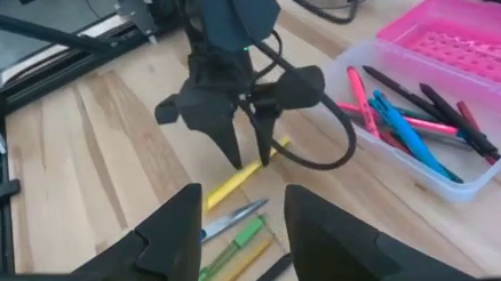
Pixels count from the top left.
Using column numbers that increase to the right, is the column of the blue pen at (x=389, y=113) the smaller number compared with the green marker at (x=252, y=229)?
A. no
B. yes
A
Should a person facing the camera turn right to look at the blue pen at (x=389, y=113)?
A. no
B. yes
A
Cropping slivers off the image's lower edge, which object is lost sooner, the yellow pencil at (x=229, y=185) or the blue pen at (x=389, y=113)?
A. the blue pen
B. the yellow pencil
B
